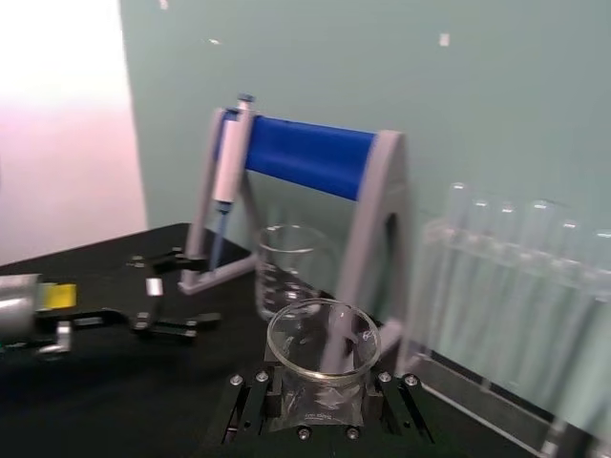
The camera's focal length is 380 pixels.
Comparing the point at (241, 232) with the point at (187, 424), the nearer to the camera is the point at (187, 424).
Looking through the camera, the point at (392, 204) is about 14.7 inches away.
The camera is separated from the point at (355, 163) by 14.8 inches.
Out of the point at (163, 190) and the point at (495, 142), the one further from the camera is the point at (163, 190).
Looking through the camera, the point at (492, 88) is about 14.0 inches away.
